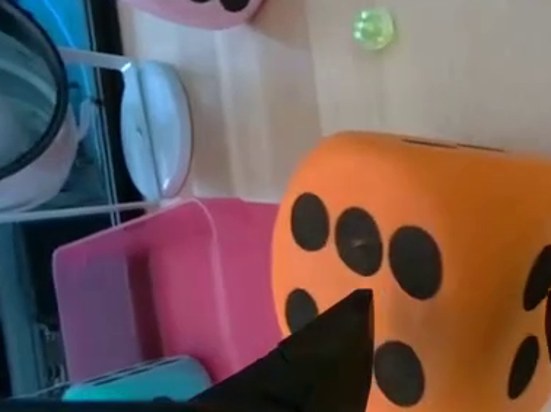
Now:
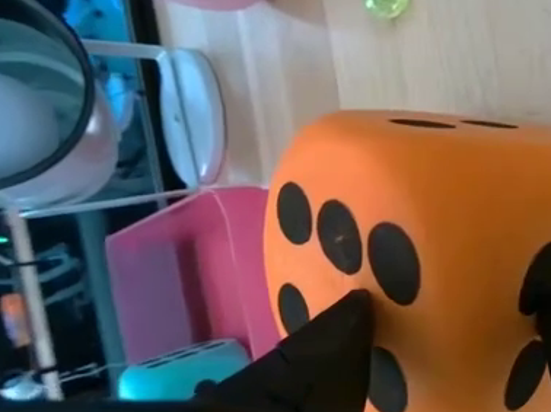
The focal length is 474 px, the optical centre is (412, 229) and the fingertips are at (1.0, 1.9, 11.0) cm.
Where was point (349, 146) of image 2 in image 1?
[369, 160]
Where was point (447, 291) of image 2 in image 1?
[463, 287]
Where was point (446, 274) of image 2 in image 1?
[462, 272]
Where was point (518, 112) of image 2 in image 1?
[496, 140]
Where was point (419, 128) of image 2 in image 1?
[430, 147]
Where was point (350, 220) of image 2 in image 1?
[371, 225]
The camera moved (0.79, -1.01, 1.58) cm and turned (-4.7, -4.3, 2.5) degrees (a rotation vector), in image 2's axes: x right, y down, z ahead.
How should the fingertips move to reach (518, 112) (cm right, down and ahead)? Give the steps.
Same point in image 1: (496, 140)
Lens distortion: small
With the camera's turn undone = (496, 140) rotated by (4.7, 4.3, -2.5) degrees = (530, 93)
Parallax in y = 93 − 112 = -19 px
Pixels from centre = 93 − 229 = -136 px
Depth = (focal length × move down − pixels from centre × move ahead) / parallax = (474 × (-1.01) − (-136) × 1.58) / (-19) = (-478.74 − (-214.88)) / (-19) = -263.86 / (-19) = 13.9 cm
Right of the camera = (x − centre x) × depth / focal length = (518 − 412) × 13.9 / 474 = 3.1 cm
Down from the camera = (y − centre y) × depth / focal length = (112 − 229) × 13.9 / 474 = -3.4 cm
From the fingertips = (right, down, depth) − fingertips = (3.1, -3.4, 13.9) − (1.0, 1.9, 11.0) = (2.1, -5.3, 2.9) cm
Is that point where the fingertips would close? no
